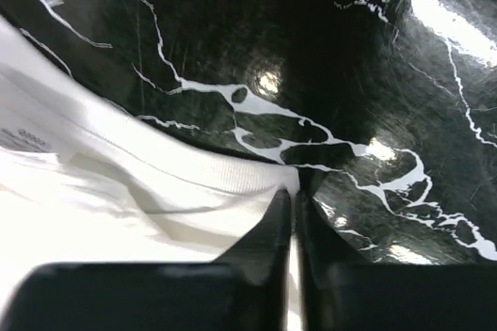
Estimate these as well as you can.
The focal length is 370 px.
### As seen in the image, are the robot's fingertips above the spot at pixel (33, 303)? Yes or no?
yes

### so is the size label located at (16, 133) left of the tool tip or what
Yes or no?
yes

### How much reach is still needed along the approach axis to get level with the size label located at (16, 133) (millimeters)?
15 millimeters

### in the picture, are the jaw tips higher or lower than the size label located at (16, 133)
lower

